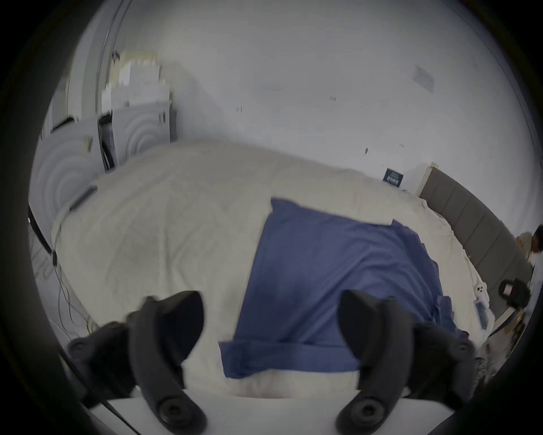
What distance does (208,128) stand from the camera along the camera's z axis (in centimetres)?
111.1

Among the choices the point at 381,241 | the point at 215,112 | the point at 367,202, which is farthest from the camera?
the point at 215,112

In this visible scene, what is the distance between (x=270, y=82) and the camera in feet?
2.777

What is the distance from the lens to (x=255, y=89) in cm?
89.0

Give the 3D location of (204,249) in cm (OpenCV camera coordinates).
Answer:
(-14.6, 6.7, 32.2)

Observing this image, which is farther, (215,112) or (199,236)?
(215,112)

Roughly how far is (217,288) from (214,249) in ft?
0.305

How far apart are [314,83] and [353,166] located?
66.6 centimetres

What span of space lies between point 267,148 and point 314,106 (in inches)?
18.15

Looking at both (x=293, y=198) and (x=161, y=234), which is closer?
(x=161, y=234)

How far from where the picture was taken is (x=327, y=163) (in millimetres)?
1102

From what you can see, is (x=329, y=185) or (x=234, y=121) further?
(x=234, y=121)

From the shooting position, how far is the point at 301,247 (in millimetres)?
375

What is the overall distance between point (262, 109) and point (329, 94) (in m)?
0.485

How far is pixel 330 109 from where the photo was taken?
2.880 ft

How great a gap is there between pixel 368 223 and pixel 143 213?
72.0 centimetres

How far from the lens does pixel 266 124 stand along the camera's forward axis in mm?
1034

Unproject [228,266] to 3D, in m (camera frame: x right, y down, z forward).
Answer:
(-0.086, 0.096, 0.300)

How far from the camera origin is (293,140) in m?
1.062

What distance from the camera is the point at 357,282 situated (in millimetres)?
313

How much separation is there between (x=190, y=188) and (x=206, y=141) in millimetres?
740

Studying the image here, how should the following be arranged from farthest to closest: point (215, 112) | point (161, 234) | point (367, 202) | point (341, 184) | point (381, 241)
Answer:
point (215, 112) > point (341, 184) > point (367, 202) > point (381, 241) > point (161, 234)

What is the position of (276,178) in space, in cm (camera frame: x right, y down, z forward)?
(1.7, -16.5, 65.5)
